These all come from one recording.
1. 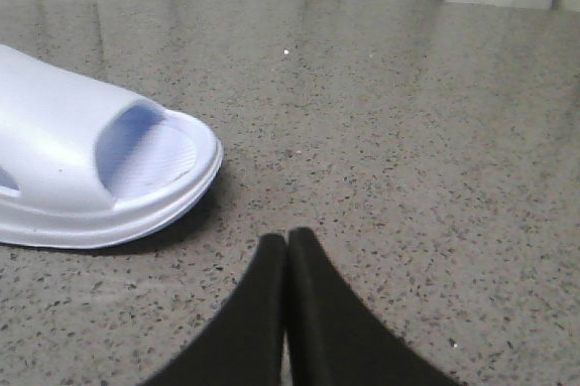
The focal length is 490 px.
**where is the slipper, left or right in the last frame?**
left

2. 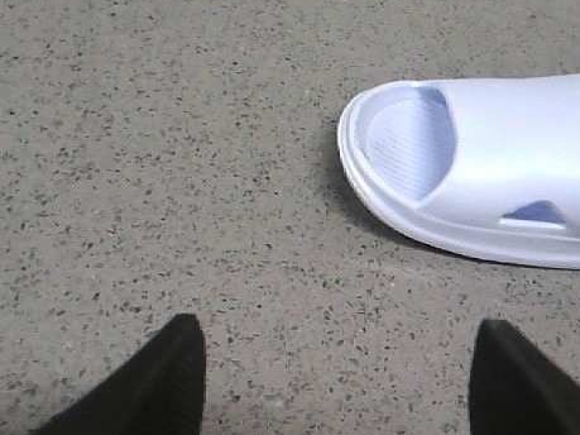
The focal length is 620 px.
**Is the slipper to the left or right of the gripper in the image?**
right

